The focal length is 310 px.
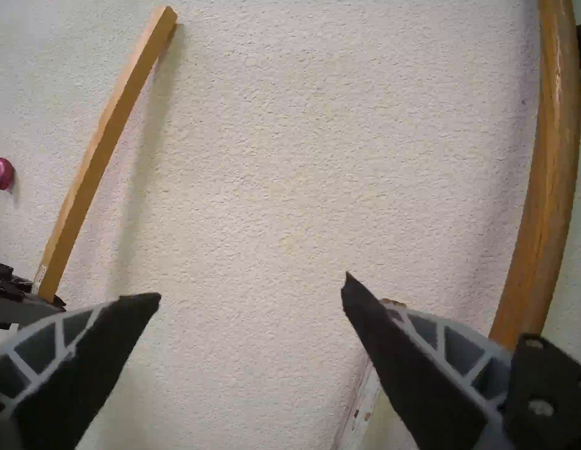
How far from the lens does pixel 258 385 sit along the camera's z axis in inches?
11.95

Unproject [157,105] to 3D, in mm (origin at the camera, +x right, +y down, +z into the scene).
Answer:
(-145, -133, 312)

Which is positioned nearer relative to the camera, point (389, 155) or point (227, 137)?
point (389, 155)

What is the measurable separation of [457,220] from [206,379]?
29.4cm

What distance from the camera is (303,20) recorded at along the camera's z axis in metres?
0.29

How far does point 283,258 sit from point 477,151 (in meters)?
0.20

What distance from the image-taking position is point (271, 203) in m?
0.30

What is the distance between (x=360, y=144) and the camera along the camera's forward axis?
0.929 ft

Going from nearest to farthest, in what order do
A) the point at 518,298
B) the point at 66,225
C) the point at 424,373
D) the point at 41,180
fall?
1. the point at 424,373
2. the point at 518,298
3. the point at 66,225
4. the point at 41,180

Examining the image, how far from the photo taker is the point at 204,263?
30.8cm

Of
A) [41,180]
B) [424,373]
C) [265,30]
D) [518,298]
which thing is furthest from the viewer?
[41,180]

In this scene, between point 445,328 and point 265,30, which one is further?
point 265,30

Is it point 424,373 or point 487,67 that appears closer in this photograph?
point 424,373

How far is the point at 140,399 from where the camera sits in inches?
12.78

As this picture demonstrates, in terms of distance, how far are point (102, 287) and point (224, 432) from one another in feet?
0.71

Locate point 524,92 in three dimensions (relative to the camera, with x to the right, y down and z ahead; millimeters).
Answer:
(220, -120, 259)

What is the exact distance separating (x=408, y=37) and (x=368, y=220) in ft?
0.58

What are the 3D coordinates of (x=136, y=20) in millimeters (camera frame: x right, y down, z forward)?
(-180, -247, 314)

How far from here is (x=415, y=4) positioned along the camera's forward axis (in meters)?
0.27

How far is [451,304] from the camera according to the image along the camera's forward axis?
275 millimetres

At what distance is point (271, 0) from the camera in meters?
0.29

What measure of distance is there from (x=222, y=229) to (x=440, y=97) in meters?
0.24

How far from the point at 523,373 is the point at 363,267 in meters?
0.23
